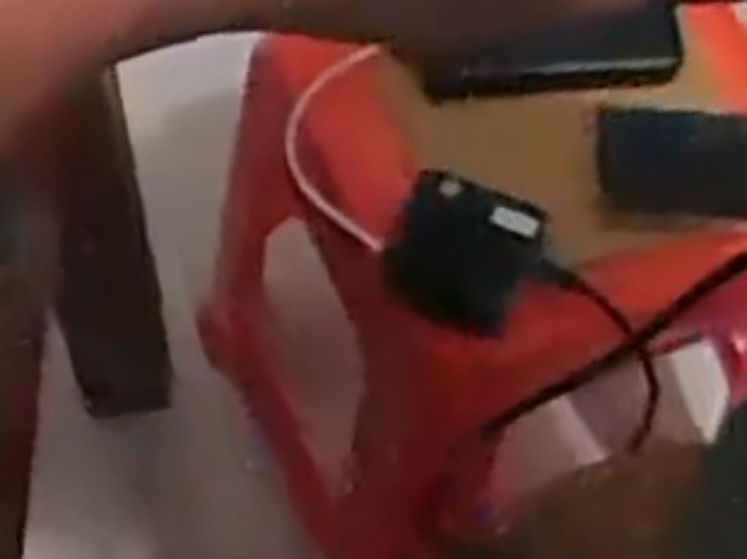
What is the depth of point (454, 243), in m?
0.856
